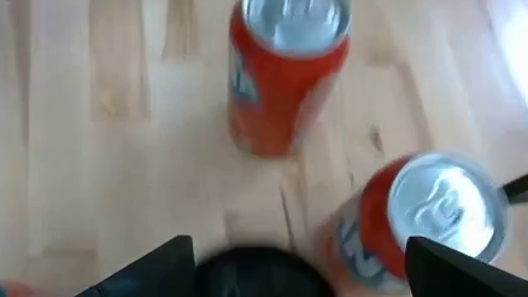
[request] Give me the in-plane correction for aiming the gripper at the red can at pixel (289, 23). Answer in meters. Number only. Count left and up as positive.
[reply] 0.002, 0.064
